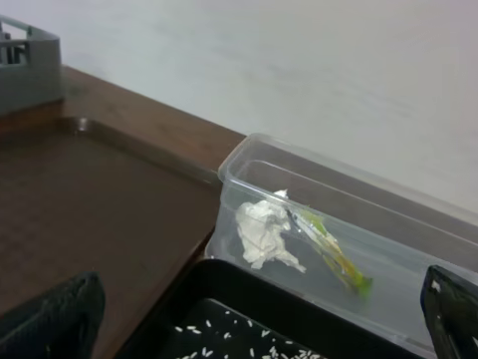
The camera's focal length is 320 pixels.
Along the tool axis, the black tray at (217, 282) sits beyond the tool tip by 0.150 m.
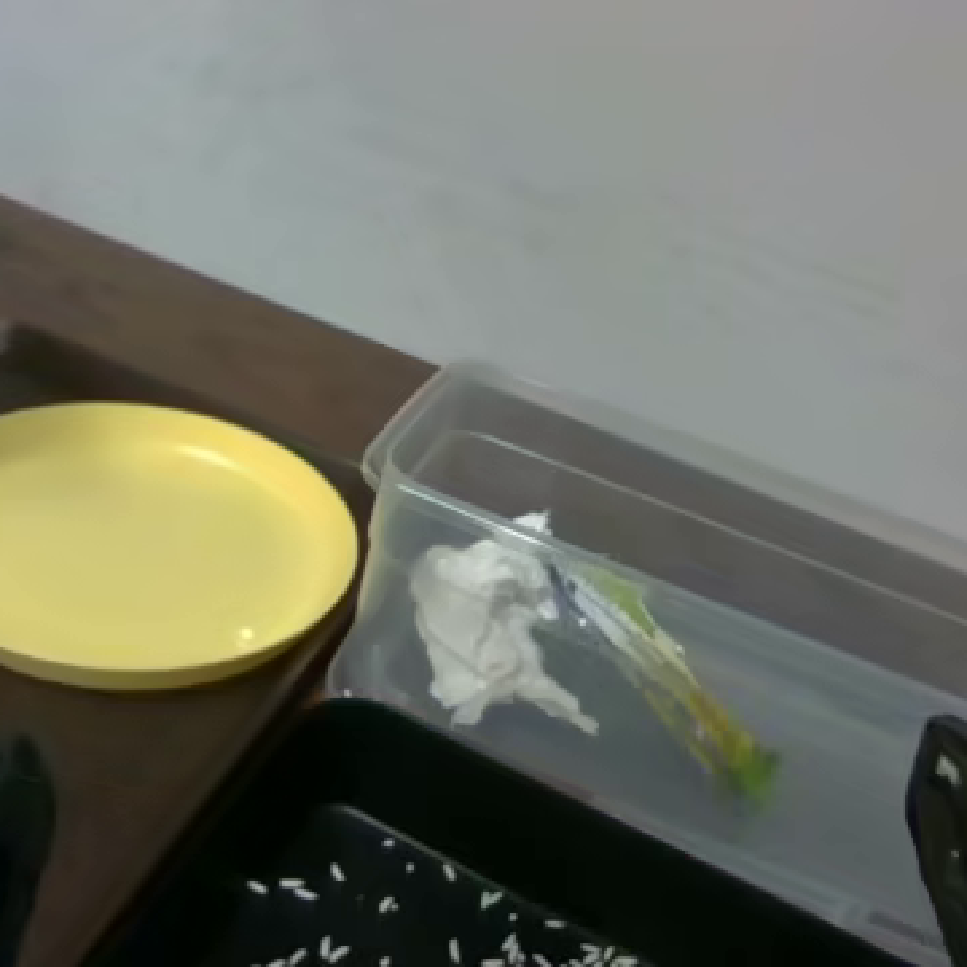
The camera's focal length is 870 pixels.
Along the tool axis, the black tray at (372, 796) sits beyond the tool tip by 0.147 m.
